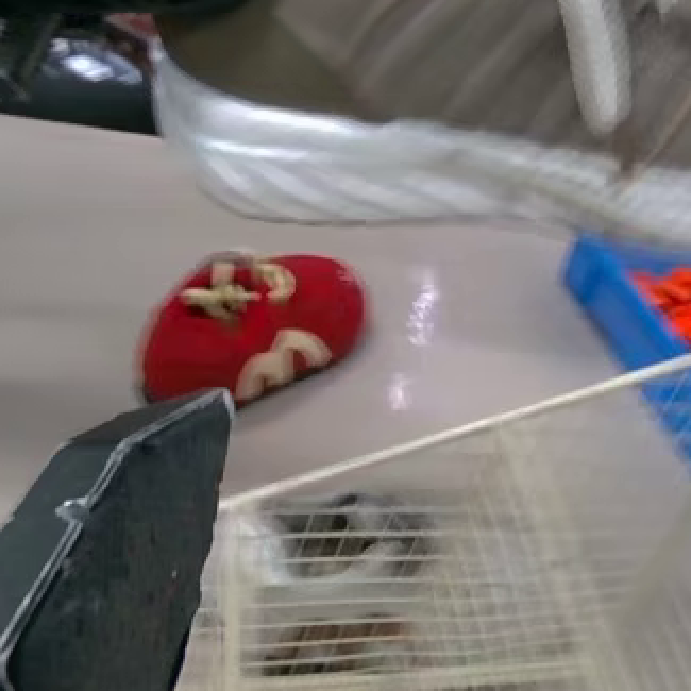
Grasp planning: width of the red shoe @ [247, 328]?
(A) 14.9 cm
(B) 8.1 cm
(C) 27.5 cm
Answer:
B
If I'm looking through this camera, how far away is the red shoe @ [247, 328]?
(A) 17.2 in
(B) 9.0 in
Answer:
A
